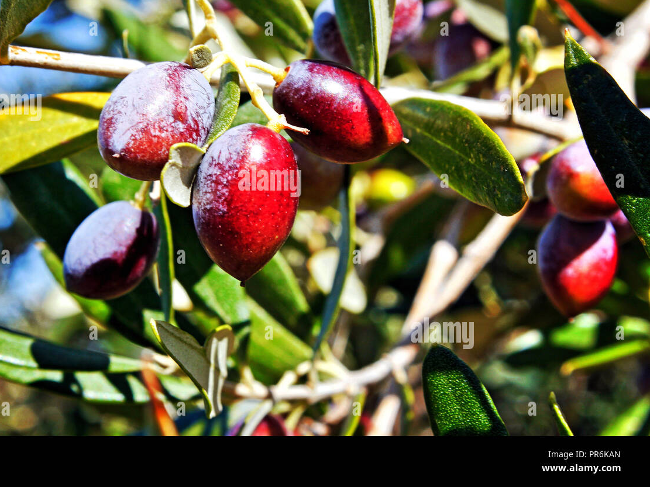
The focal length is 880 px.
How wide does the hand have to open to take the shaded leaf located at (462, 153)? I'd estimate 1.1 cm.
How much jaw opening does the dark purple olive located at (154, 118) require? 1.8 cm or so.
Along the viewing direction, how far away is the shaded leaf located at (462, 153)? It's roughly 14.5 cm from the lens.
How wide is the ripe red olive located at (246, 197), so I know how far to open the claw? I'd put it at 1.5 cm.
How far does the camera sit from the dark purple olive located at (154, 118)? Close to 12.5 cm.
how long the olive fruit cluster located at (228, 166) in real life About 5.1 cm, I think.
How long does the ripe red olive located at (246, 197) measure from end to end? It's about 2.2 cm long.
